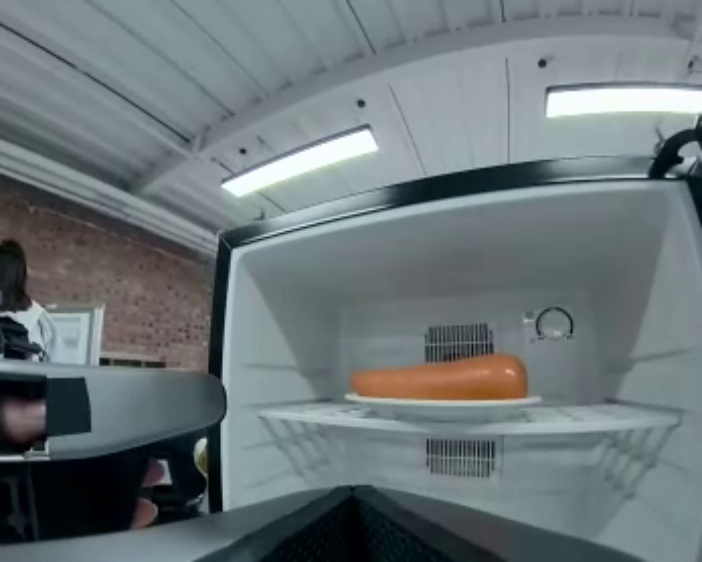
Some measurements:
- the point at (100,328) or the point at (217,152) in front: the point at (100,328)
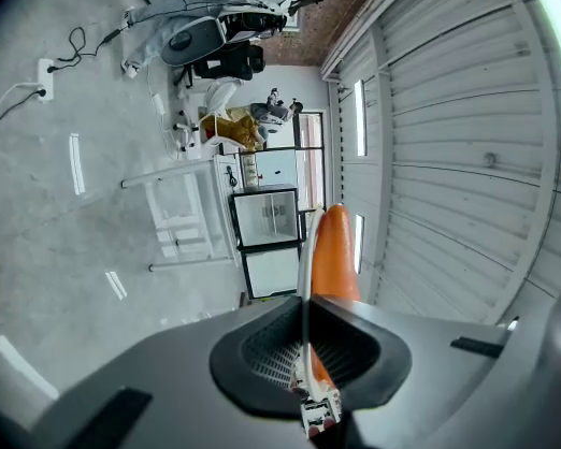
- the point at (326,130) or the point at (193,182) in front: the point at (193,182)
